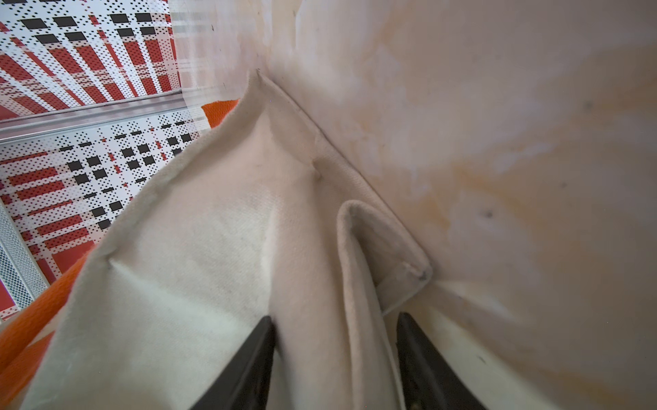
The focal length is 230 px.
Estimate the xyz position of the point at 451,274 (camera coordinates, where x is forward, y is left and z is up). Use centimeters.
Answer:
(8.2, -4.3, -2.4)

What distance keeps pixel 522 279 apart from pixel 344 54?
91 millimetres

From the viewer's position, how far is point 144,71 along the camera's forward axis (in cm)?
49.6

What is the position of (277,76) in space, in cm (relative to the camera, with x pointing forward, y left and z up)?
(13.4, 3.1, 6.8)

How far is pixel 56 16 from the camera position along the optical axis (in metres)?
0.337

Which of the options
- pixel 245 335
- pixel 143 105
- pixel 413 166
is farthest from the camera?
pixel 143 105

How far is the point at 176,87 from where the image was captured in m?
0.585

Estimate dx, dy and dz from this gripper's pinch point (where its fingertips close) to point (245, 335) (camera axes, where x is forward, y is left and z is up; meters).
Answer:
(0.007, 0.039, -0.005)

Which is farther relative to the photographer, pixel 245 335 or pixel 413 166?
pixel 245 335

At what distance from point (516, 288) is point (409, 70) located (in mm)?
67

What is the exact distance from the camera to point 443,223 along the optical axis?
7.8 centimetres

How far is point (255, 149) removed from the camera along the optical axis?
0.122 meters

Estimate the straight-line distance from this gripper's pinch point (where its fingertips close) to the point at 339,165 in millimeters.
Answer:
67

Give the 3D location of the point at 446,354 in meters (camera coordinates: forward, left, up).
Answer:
(0.099, -0.050, -0.061)

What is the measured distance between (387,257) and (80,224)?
745mm

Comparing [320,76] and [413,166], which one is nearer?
[413,166]

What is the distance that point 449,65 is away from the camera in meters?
0.060

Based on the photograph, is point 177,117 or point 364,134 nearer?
point 364,134

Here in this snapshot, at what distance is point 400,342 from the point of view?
0.300 ft

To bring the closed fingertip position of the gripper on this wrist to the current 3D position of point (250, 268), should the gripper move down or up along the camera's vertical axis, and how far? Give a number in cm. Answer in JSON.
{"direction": "up", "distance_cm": 2.3}

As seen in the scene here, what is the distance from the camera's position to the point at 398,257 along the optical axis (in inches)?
3.73

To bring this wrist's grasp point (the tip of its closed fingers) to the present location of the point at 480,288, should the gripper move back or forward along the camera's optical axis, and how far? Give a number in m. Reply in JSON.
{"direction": "back", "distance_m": 0.020}

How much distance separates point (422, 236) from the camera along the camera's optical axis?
0.087 m

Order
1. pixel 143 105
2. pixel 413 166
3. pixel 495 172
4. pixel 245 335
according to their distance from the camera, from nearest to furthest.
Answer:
pixel 495 172, pixel 413 166, pixel 245 335, pixel 143 105

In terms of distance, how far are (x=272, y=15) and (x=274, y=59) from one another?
1.9 centimetres

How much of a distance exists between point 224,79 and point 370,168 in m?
0.204
